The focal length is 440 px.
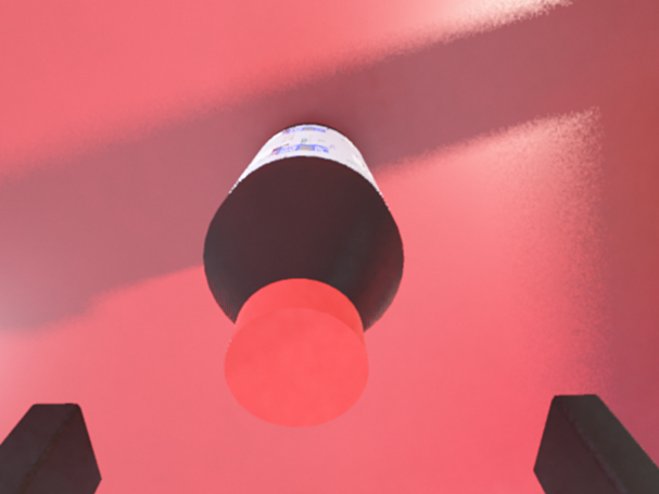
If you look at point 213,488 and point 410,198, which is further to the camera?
point 213,488

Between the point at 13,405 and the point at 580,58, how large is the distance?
1.394 ft

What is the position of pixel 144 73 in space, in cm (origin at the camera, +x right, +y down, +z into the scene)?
(-9.8, -9.2, 23.3)

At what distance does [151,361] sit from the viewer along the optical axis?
29.9 centimetres

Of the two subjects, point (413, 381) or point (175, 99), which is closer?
point (175, 99)

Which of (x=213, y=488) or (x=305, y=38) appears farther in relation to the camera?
(x=213, y=488)

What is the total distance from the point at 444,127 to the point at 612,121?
0.310 feet

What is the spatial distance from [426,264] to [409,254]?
0.013m

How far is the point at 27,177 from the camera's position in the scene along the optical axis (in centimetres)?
25.1

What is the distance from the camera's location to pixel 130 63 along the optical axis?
0.231 meters

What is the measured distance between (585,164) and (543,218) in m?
0.038

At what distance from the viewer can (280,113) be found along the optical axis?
242 millimetres

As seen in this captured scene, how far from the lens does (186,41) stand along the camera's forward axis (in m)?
0.228

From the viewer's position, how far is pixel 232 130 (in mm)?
245

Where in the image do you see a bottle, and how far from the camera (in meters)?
[308, 237], 0.111 meters

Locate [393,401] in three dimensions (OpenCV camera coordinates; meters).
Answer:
(0.046, 0.112, 0.317)

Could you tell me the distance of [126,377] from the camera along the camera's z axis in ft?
0.996

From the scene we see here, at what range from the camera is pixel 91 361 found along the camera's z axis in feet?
0.978
